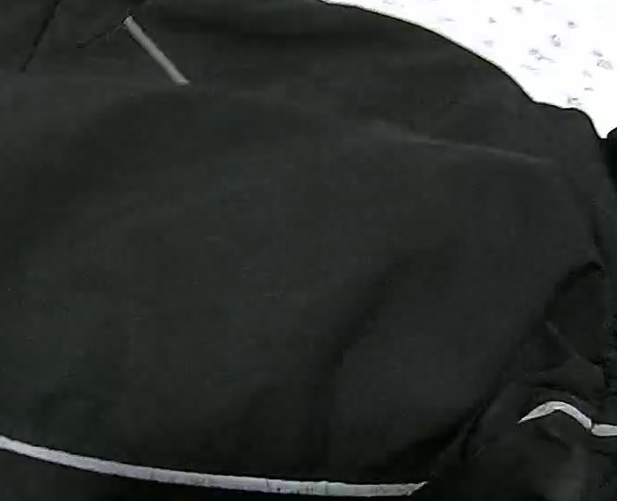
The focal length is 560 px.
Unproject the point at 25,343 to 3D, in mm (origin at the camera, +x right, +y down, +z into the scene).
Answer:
(-60, 18, 106)

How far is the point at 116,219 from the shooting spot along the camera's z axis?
119 mm

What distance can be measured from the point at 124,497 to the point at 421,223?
8.7 cm

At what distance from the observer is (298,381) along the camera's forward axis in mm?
109

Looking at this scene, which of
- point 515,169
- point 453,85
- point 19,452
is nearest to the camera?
point 19,452

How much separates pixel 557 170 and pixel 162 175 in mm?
100

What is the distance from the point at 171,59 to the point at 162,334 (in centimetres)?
12.0

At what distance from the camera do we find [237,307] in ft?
0.366

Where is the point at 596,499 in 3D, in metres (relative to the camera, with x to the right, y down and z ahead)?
(0.070, 0.053, 0.109)

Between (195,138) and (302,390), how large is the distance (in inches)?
2.54

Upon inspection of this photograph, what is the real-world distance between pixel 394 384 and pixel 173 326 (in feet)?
0.154

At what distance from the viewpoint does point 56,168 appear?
0.122 metres

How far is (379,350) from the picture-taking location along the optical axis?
0.114 m

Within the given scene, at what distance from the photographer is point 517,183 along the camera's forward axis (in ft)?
0.434

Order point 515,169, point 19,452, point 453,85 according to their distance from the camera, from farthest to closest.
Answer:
point 453,85 > point 515,169 > point 19,452

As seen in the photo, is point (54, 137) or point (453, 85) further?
point (453, 85)

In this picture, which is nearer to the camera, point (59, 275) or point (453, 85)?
point (59, 275)

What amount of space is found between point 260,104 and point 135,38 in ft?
0.292

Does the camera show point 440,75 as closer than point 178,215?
No

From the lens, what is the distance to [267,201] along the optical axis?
123 mm

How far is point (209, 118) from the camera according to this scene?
13.3cm

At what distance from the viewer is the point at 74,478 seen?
0.329 ft

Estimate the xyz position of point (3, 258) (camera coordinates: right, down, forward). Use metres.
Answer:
(-0.068, -0.001, 0.113)
